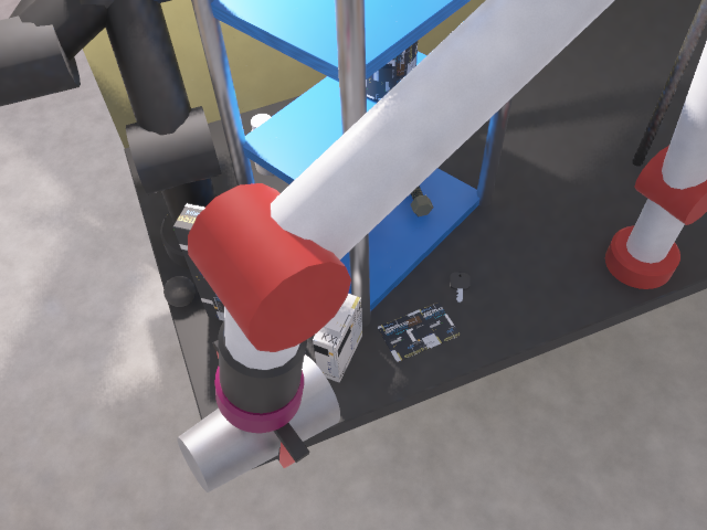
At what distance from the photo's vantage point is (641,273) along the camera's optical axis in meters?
0.79

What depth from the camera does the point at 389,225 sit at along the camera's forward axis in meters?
0.87

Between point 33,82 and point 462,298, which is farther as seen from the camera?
point 462,298

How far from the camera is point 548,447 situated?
4.393 ft

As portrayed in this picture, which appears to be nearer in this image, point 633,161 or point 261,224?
point 261,224

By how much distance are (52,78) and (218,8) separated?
8.40 inches

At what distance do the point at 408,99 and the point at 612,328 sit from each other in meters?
1.33

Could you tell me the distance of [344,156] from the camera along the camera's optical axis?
31.8 cm

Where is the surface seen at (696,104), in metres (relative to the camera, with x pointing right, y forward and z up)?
(0.312, 0.602, 0.147)

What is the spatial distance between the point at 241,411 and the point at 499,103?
0.25 meters

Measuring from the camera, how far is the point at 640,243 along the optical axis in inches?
30.74

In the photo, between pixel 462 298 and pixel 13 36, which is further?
pixel 462 298

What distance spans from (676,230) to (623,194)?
17.2cm

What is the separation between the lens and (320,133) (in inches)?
28.69

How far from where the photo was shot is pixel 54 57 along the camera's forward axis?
2.112 ft

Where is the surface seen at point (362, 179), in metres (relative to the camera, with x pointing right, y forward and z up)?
(0.004, 0.314, 0.042)

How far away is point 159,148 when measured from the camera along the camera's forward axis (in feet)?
2.32
